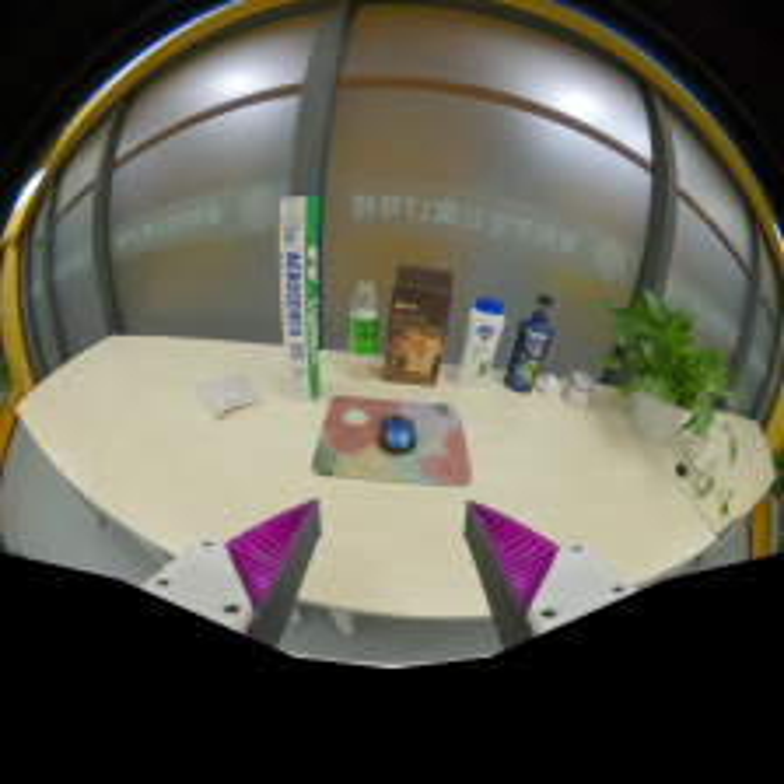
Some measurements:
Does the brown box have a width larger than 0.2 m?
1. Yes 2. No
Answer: 2. No
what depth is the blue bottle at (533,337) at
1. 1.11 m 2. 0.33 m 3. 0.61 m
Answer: 3. 0.61 m
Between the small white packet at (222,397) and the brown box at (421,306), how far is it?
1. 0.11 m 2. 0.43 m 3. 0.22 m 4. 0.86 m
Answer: 2. 0.43 m
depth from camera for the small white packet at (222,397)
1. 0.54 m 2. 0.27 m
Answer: 1. 0.54 m
